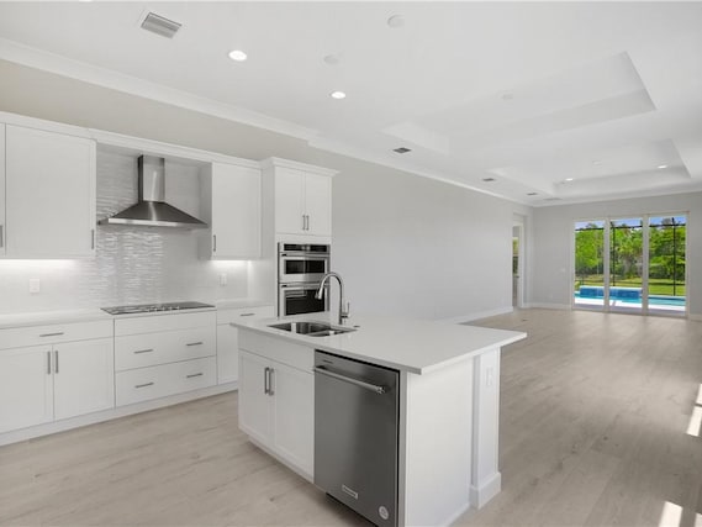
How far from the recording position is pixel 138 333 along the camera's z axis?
3.30 metres

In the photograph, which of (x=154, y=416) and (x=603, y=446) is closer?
(x=603, y=446)

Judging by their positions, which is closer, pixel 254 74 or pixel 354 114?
pixel 254 74

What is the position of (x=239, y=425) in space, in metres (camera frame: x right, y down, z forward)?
(-0.77, 1.12, 2.78)

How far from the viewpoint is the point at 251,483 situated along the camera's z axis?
232cm

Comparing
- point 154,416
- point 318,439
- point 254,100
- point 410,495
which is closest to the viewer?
point 410,495

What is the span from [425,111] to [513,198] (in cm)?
633

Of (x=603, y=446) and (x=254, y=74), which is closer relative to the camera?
(x=603, y=446)

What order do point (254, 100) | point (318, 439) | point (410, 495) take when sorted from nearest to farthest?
point (410, 495), point (318, 439), point (254, 100)

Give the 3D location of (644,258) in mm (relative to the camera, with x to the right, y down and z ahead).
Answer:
(6793, -115, 9161)

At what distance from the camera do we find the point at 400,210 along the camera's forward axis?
6.58m

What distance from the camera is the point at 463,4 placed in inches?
100

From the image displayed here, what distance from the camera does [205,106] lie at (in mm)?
4102

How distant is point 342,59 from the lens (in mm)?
3247

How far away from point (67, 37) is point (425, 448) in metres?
3.68

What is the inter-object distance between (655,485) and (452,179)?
617 cm

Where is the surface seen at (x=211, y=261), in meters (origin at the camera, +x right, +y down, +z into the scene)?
(-1.47, -0.03, 4.24)

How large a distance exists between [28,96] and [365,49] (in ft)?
8.85

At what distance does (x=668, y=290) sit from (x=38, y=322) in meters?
11.2

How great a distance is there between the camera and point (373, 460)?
183cm

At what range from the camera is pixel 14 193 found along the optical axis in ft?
9.53

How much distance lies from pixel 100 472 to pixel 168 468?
40cm

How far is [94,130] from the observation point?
3.20m
